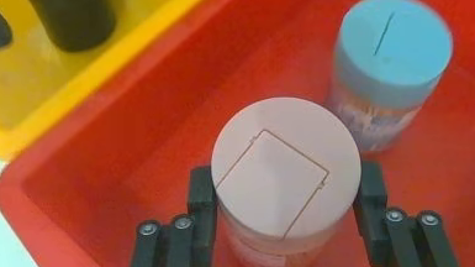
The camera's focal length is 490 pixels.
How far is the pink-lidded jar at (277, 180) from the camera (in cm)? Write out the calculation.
True span: about 4.9 cm
Endpoints: (226, 215), (350, 131)
Apparent span = sqrt((350 - 226)^2 + (215 - 131)^2) = 150 px
Depth = focal length * true span / apparent span = 490 * 4.9 / 150 = 16.0 cm
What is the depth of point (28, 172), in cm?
18.7
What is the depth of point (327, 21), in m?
0.312
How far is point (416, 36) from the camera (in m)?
0.209
